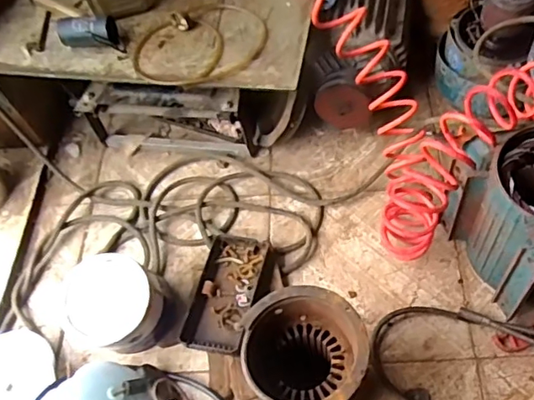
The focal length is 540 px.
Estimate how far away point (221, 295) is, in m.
0.795
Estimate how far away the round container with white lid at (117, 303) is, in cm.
75.7
